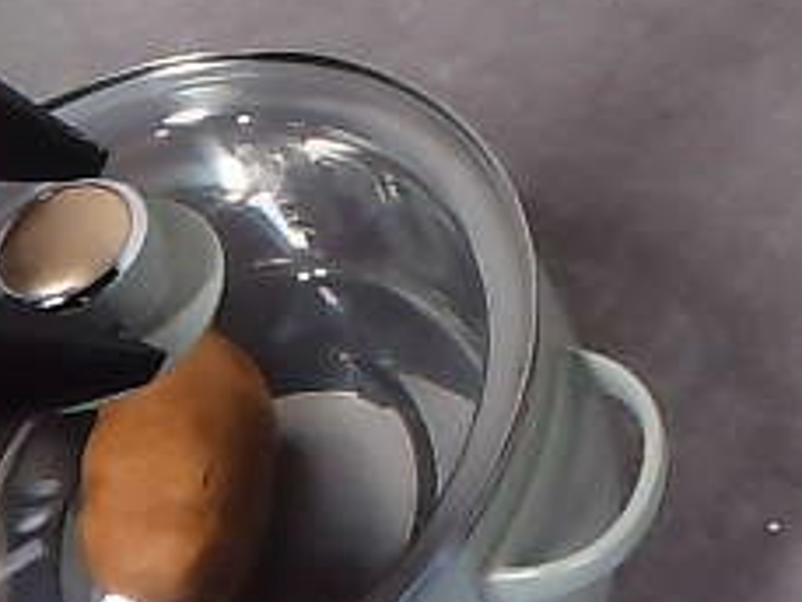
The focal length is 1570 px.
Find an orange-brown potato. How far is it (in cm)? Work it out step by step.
Pixel: (176, 467)
Opposite edges: (82, 477), (271, 477)
Size in pixels = 271 − 82 = 189 px
Real size ≈ 5.7 cm
Depth = focal length × real size / size in pixels = 1570 × 5.7 / 189 = 47.3 cm
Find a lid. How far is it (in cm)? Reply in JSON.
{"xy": [379, 299], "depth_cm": 54.3}
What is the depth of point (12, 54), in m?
0.791
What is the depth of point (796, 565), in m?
0.508
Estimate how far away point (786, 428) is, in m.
0.541
